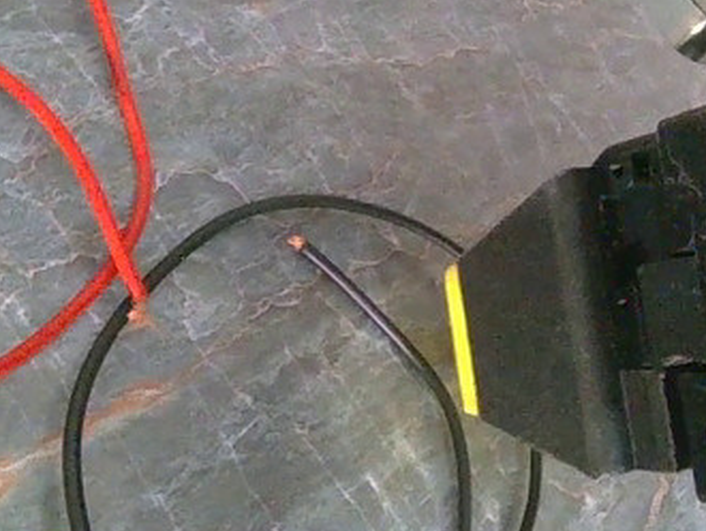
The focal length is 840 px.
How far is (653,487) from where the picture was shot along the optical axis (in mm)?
244

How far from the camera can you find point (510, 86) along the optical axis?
0.892 ft

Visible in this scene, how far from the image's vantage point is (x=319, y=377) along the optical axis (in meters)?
0.199

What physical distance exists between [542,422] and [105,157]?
4.34 inches

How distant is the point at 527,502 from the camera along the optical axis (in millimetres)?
216

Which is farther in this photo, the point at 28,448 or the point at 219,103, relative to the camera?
the point at 219,103

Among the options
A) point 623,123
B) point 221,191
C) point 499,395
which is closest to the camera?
point 499,395

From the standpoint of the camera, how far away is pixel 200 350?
0.610 feet

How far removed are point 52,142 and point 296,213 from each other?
0.059 m

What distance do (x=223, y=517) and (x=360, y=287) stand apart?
0.067 meters

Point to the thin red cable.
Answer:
(123, 249)

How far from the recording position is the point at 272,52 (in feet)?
0.738

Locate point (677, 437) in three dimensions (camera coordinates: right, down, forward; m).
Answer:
(0.056, 0.030, 0.141)

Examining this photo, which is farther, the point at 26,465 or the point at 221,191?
the point at 221,191

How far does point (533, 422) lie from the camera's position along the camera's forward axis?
0.168 meters

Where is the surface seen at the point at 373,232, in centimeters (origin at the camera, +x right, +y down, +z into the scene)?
(0.6, -0.9, 22.2)

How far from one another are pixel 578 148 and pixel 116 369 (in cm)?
17.3

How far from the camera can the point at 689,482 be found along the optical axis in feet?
0.829
